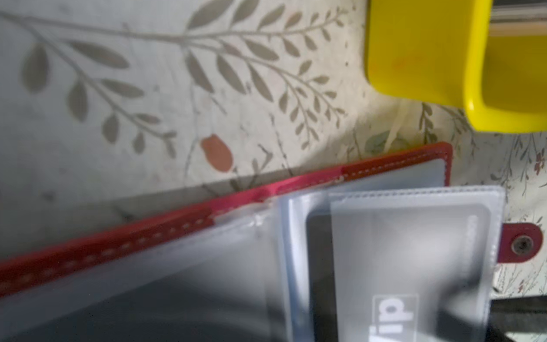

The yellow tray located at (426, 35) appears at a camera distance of 6.9 cm.
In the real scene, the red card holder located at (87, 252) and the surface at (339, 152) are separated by 7.0 cm, point to point.
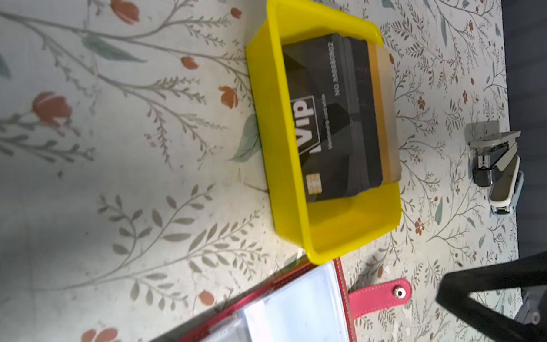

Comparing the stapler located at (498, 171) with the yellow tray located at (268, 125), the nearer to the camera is the yellow tray.
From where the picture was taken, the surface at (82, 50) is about 14.2 cm away.
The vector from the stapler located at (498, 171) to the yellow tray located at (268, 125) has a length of 37.7 cm.
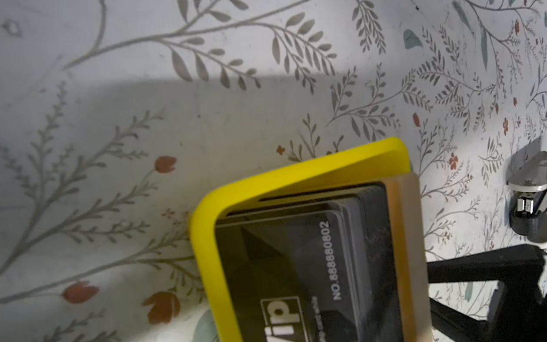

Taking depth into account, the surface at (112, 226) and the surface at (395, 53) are 17.2 cm apart.
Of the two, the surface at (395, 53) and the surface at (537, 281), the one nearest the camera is the surface at (537, 281).
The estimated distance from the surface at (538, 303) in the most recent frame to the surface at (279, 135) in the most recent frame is 14.4 cm.
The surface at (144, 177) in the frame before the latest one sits 14.9 cm from the camera.
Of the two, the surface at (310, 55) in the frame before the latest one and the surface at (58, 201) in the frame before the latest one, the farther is the surface at (310, 55) in the frame before the latest one.
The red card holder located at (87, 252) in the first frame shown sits 6.4 cm from the camera.
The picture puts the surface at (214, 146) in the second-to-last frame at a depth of 17.0 cm.
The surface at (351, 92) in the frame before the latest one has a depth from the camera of 17.1 cm.
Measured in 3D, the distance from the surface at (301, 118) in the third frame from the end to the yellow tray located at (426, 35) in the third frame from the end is 3.7 cm.
